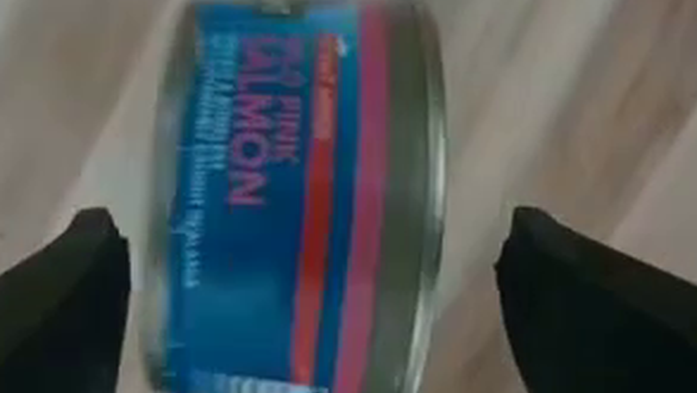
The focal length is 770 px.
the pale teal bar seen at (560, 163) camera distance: not in view
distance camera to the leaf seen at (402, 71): not in this picture
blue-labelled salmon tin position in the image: (305, 217)
